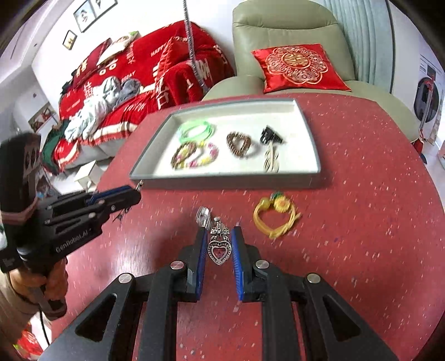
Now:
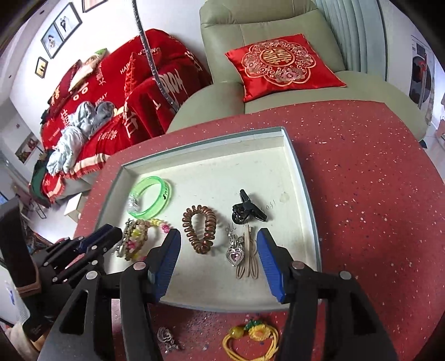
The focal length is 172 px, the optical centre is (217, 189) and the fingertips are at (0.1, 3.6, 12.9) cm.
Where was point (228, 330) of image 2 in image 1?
[258, 200]
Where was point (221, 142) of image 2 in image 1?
[251, 103]
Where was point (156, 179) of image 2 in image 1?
[202, 122]
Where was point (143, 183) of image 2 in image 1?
[190, 125]
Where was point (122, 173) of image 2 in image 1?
[170, 118]
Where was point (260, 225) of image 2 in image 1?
[278, 145]
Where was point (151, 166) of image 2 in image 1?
[196, 116]
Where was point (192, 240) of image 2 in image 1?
[233, 149]
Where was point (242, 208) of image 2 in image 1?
[267, 132]
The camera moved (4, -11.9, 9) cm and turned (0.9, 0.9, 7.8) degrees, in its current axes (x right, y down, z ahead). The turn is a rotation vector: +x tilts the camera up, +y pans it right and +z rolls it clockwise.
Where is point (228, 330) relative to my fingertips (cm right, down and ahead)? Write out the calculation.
In image 1: (258, 200)
Lens distortion: too large to triangulate
Depth ≈ 12.5 cm
Right of the camera ≈ 1.1 cm
Down from the camera ≈ 13.7 cm
Offset = (right, down, depth) − fingertips = (1.1, 13.7, 12.5) − (0.1, 3.6, 12.9) = (1.0, 10.1, -0.4) cm
Between the fingers? no
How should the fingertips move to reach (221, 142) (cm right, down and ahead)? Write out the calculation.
In image 1: (251, 103)
Lens distortion: too large to triangulate
Depth ≈ 24.1 cm
Right of the camera ≈ 0.6 cm
Down from the camera ≈ -6.9 cm
Offset = (right, down, depth) − fingertips = (0.6, -6.9, 24.1) − (0.1, 3.6, 12.9) = (0.5, -10.5, 11.2) cm
Between the fingers? no
